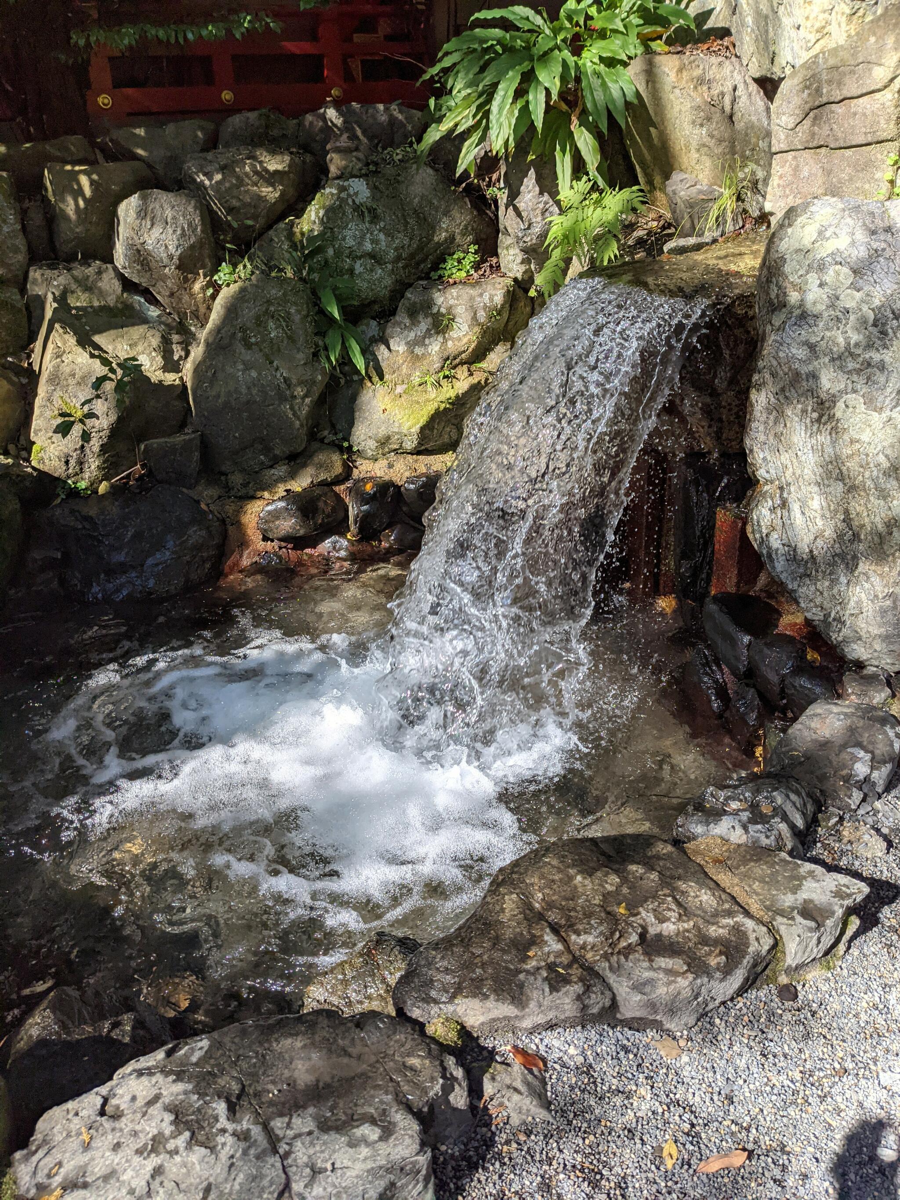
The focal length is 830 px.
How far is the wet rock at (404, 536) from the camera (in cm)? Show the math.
Endpoints: (381, 532), (422, 540)
True size ~ 35.1 cm
Apparent size = sqrt((422 - 381)**2 + (540 - 532)**2) = 42 px
Distance from the camera = focal length * true size / apparent size = 830 * 35.1 / 42 = 693.6 cm
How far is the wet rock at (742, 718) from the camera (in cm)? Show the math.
Endpoints: (754, 688), (736, 742)
True size ~ 30.8 cm
Apparent size = sqrt((754 - 736)**2 + (742 - 688)**2) = 57 px
Distance from the camera = focal length * true size / apparent size = 830 * 30.8 / 57 = 448.5 cm
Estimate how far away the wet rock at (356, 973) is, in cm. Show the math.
Endpoints: (303, 1010), (419, 943)
True size ~ 46.2 cm
Apparent size = sqrt((419 - 303)**2 + (1010 - 943)**2) = 134 px
Distance from the camera = focal length * true size / apparent size = 830 * 46.2 / 134 = 286.2 cm
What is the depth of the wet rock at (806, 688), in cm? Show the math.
Endpoints: (786, 704), (832, 680)
True size ~ 26.0 cm
Apparent size = sqrt((832 - 786)**2 + (704 - 680)**2) = 52 px
Distance from the camera = focal length * true size / apparent size = 830 * 26.0 / 52 = 415.0 cm
